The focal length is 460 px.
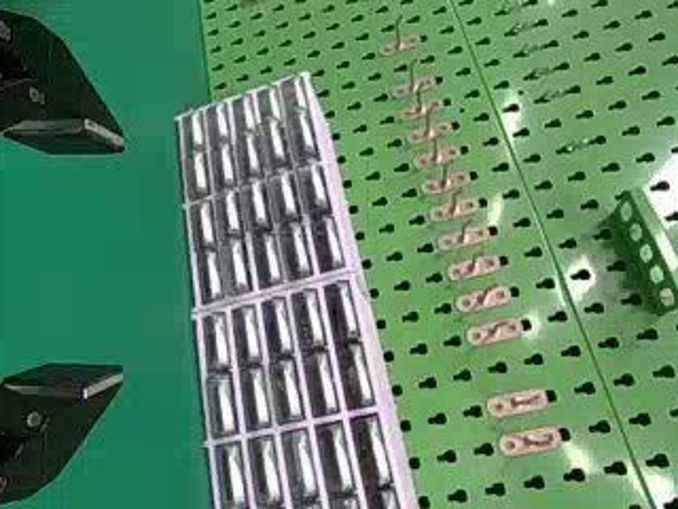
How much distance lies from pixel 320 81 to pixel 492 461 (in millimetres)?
703

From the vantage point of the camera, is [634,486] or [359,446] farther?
[634,486]

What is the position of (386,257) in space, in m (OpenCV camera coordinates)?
(0.075, 0.005, 0.737)

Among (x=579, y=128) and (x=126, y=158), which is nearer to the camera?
(x=126, y=158)

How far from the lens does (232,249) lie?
2.001ft

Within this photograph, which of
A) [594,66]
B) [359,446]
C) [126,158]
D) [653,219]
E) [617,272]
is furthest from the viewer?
[594,66]

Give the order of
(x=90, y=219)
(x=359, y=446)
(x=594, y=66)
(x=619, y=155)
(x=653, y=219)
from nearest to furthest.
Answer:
(x=90, y=219), (x=359, y=446), (x=653, y=219), (x=619, y=155), (x=594, y=66)

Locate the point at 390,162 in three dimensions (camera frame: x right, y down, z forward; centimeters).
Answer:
(8.8, -15.8, 79.0)

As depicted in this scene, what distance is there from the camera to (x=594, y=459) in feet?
1.947

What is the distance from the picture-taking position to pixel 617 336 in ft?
2.081

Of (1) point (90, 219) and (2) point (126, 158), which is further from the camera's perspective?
(2) point (126, 158)

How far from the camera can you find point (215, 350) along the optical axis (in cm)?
57.7

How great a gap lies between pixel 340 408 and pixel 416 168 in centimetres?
42.6

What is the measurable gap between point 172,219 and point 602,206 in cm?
62.7

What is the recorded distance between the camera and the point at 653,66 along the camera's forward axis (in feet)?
2.451

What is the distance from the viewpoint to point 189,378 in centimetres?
55.9

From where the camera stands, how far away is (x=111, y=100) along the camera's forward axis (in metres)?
0.541

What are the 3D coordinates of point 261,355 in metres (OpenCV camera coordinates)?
(-0.096, 0.124, 0.561)

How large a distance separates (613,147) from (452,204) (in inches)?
10.12

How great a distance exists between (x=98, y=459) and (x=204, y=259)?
0.299 meters

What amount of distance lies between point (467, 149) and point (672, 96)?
1.033ft

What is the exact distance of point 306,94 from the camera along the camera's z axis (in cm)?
67.1

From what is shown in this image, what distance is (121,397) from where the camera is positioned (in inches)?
16.90
